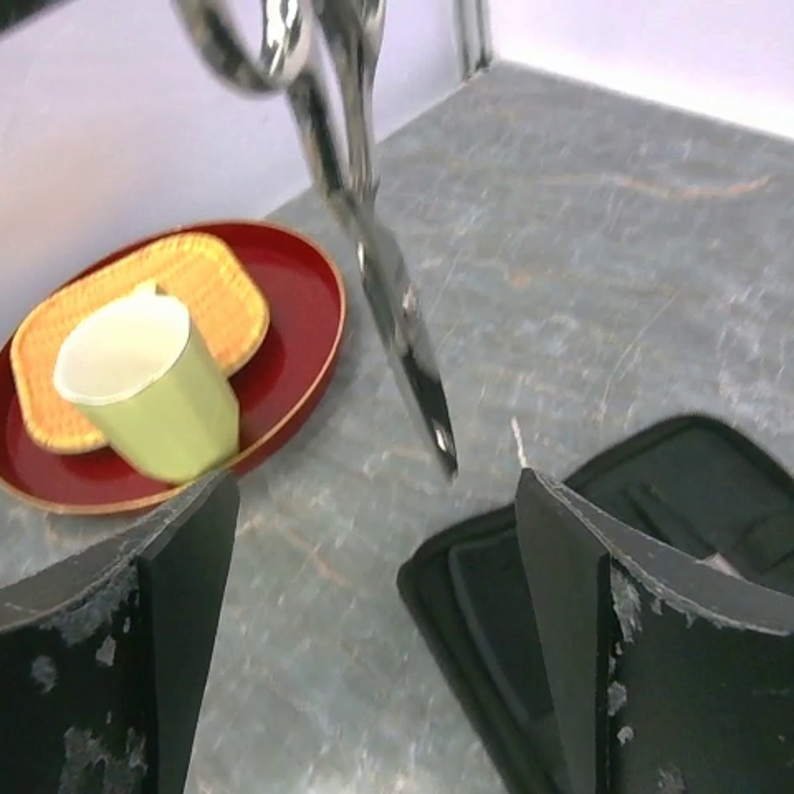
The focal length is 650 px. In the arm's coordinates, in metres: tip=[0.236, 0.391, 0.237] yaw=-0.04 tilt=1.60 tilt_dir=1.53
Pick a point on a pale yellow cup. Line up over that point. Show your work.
Pale yellow cup: at (144, 359)
Where the gripper would land: (470, 740)
Gap right in the image ~ -0.167 m
Gap up in the image ~ 0.189 m
Image right, in the arm's axes = (cos(yaw), sin(yaw)) = (cos(-0.04), sin(-0.04)) = (0.999, -0.040)
Image up, in the arm's axes = (-sin(yaw), cos(yaw)) = (0.040, 0.999)
Move = gap right * image right + gap up * image up = -0.167 * (0.999, -0.040) + 0.189 * (0.040, 0.999) = (-0.159, 0.195) m
New position = tip + move = (0.236, 0.391) + (-0.159, 0.195) = (0.077, 0.586) m
Distance to move = sqrt((-0.159)**2 + 0.195**2) = 0.252 m
Lined up before moving (within 0.02 m)? 0.252 >= 0.02, so no
